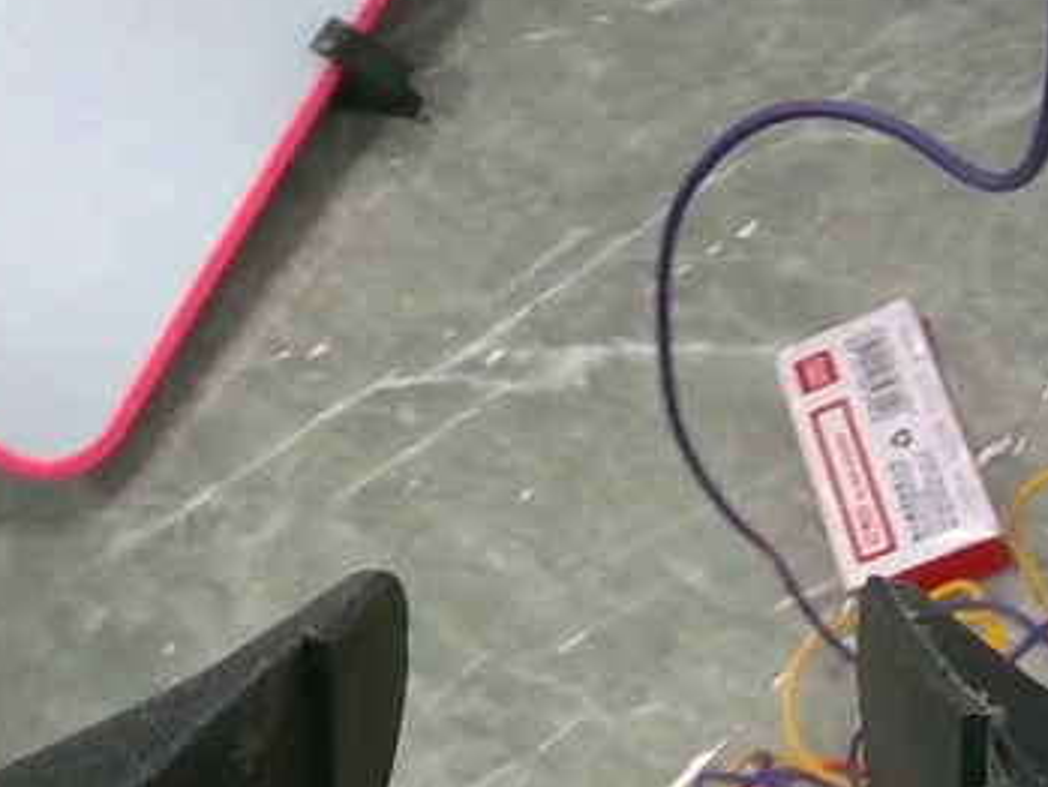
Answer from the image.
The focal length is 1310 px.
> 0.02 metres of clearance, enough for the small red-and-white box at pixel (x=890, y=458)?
Nope
